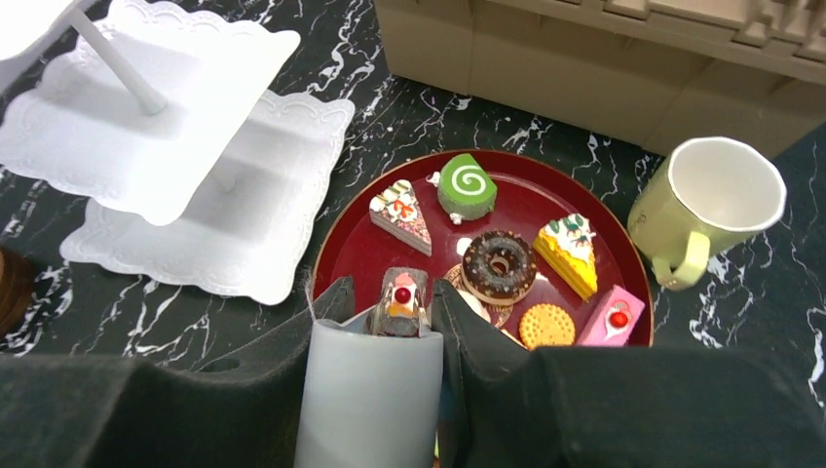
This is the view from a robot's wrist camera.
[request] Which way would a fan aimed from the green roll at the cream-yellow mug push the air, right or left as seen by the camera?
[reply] right
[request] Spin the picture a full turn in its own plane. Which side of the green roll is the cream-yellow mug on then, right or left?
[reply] right
